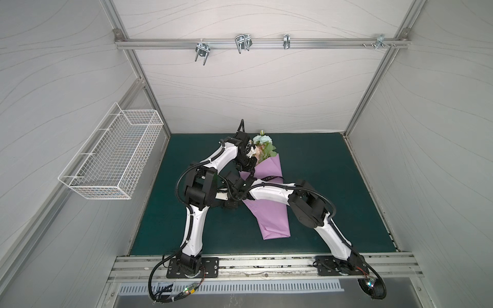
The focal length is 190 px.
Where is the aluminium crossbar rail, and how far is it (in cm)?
(121, 44), 78.9 cm
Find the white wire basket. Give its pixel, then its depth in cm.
(120, 160), 70.6 cm
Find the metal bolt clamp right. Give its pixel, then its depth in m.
(379, 40), 0.783 m
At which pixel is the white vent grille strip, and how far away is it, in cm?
(203, 288), 71.2 cm
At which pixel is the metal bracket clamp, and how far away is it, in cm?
(286, 43), 80.1 cm
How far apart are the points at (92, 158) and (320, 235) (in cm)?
79.8
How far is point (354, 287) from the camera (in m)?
0.715
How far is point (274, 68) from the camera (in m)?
0.931
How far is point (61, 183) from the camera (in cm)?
53.5
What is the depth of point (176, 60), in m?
0.901
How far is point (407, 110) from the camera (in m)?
0.815
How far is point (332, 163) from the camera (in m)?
1.116
